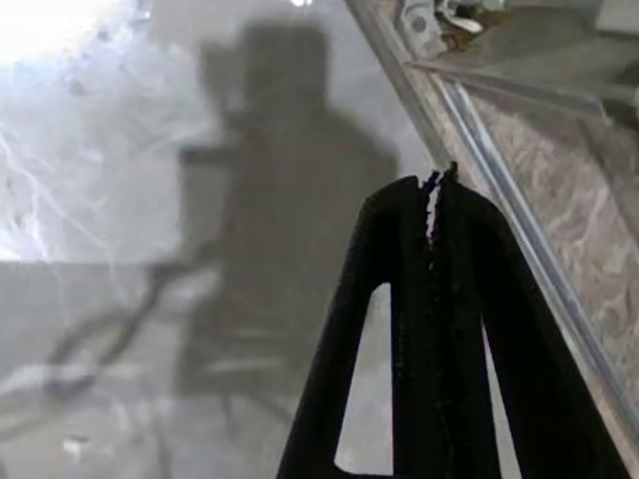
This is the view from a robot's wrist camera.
What depth does the camera see the spot at column 28, row 469 at, in inches? Leave out the unit.
19.6

distance camera the spot at column 3, row 237
Measure in inches. Leave out the unit.
19.6

distance camera the spot at column 51, row 460
Measure in inches. Leave out the unit.
19.7

In the actual world, the spot at column 51, row 460 is how far from the spot at column 231, row 264, in inches? Leave out the unit.
5.8

What's the depth to the spot at column 97, row 363, in inches? Leave out the unit.
19.9

camera to the spot at column 345, row 163 distance pls
Measure in inches. Leave out the unit.
21.0

I'd like the distance from the camera to the spot at column 231, row 264. Measure in inches. Leave out the unit.
20.4

What distance separates the spot at column 39, row 223 from the camera, in inches? Leave out the unit.
19.7

